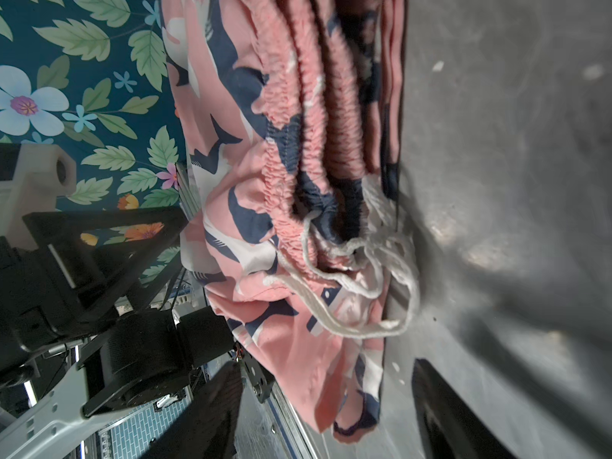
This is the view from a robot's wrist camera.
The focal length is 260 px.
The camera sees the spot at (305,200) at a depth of 106 mm.
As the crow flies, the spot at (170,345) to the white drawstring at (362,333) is 270 mm.
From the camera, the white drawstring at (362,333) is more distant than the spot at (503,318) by 30 mm.
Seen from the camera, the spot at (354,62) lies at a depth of 89 mm.
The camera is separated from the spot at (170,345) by 302 mm.
